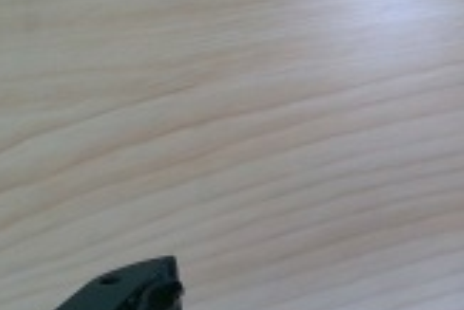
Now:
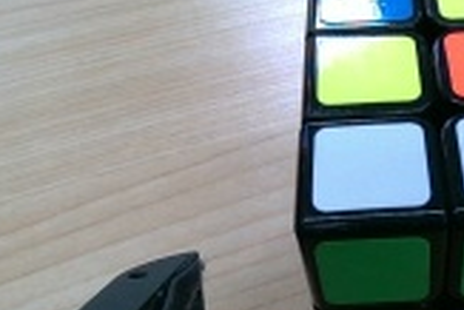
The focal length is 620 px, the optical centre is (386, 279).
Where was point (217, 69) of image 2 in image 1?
out of view
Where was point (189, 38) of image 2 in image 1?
out of view
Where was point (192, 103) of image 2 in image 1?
out of view
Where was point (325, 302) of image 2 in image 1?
moved
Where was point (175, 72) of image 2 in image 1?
out of view
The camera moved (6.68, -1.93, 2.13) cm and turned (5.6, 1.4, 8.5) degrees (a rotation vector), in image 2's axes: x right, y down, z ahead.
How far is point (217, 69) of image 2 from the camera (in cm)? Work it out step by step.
Same point in image 1: out of view, so can't triangulate
Estimated depth ~ 18.1 cm
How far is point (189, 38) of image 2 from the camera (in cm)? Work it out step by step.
Same point in image 1: out of view, so can't triangulate
Estimated depth ~ 18.9 cm
